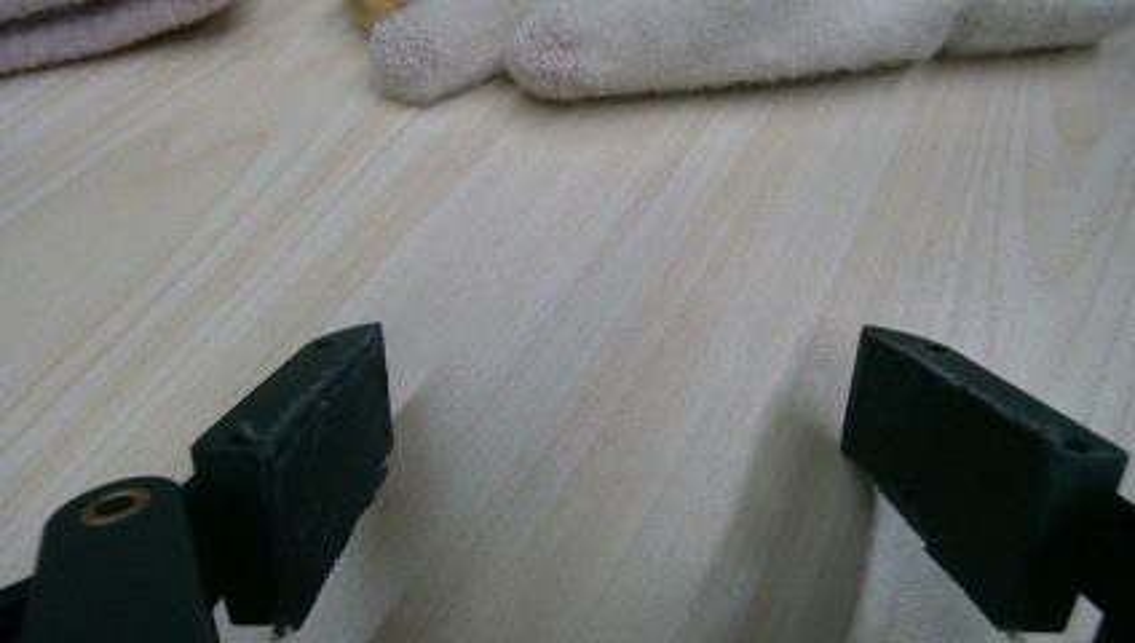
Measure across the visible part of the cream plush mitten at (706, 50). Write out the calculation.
Physical span ≈ 16.5 cm
Edge pixels: (373, 50), (1021, 50)
Span in the image = 1021 − 373 = 648 px
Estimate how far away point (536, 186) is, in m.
0.13
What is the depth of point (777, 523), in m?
0.10
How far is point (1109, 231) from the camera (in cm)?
12.5
